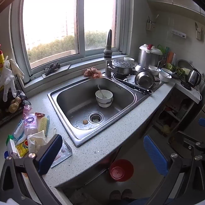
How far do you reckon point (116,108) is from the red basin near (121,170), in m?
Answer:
Straight line: 0.661 m.
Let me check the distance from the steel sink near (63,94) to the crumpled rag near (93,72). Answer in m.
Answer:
Around 0.267 m.
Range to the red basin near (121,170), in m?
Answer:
Somewhere near 0.806 m.
